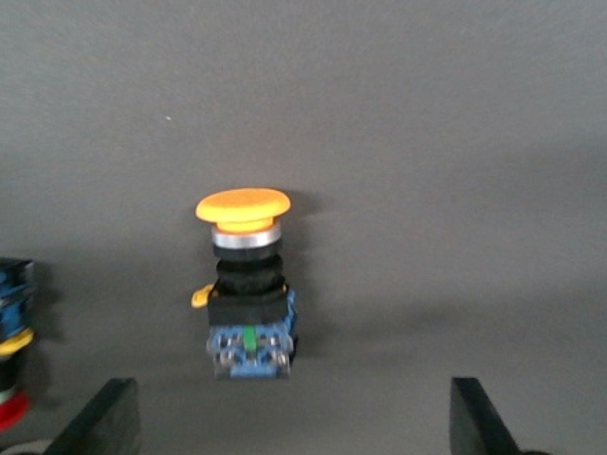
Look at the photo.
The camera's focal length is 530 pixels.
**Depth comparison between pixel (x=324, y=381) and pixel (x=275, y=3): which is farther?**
pixel (x=324, y=381)

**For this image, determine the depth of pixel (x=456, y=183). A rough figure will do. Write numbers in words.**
twenty-four centimetres

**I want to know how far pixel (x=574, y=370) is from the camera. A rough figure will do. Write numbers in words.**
twenty-five centimetres

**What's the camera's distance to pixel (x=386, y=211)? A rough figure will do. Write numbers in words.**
twenty-four centimetres

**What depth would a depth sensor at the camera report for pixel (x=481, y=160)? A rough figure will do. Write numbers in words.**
twenty-three centimetres

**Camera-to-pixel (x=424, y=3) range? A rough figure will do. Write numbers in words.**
twenty-two centimetres

